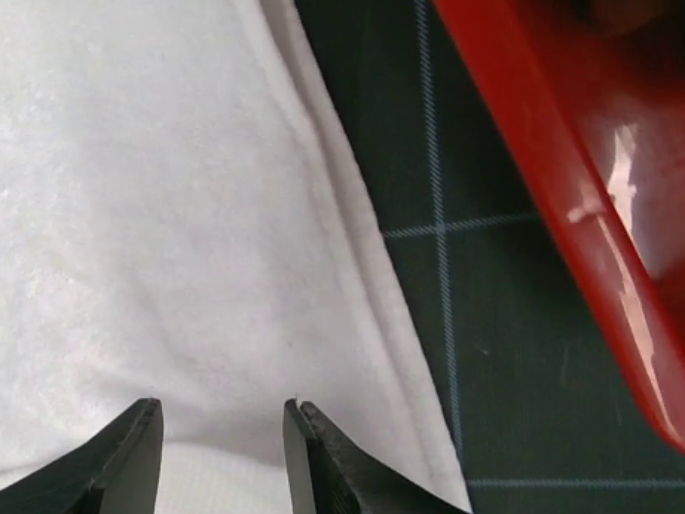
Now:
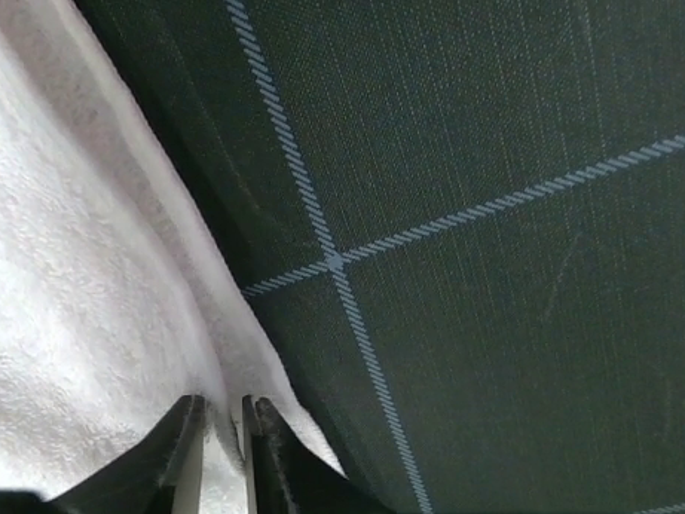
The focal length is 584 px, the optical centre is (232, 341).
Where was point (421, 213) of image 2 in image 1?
[517, 473]
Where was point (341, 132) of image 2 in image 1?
[485, 423]
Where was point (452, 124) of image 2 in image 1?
[544, 437]
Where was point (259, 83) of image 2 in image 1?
[451, 389]
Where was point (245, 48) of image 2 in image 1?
[450, 372]
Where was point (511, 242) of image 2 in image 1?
[563, 504]
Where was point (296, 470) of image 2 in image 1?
on the gripper
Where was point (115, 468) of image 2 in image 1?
on the gripper
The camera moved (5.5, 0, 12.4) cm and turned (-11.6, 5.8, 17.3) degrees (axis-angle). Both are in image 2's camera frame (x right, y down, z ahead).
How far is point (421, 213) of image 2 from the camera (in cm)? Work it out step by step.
Same point in image 1: (517, 473)
Lens distortion: small
Corrected for the turn = (517, 473) rotated by (11.6, -5.8, -17.3) degrees = (453, 275)
Shift in y = 275 − 213 = 62 px
Pixels from centre = 275 − 341 = -66 px
Depth = (focal length × move down − pixels from centre × move ahead) ÷ shift = (584 × 0 − (-66) × 12.4) ÷ 62 = (0 − (-818.4)) ÷ 62 = 818.4 ÷ 62 = 13.2 cm
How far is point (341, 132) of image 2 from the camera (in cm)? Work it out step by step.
Same point in image 1: (485, 423)
Lens distortion: small
Corrected for the turn = (485, 423) rotated by (11.6, -5.8, -17.3) degrees = (414, 237)
Shift in y = 237 − 132 = 105 px
Pixels from centre = 237 − 341 = -104 px
Depth = (focal length × move down − pixels from centre × move ahead) ÷ shift = (584 × 0 − (-104) × 12.4) ÷ 105 = (0 − (-1289.6)) ÷ 105 = 1289.6 ÷ 105 = 12.3 cm
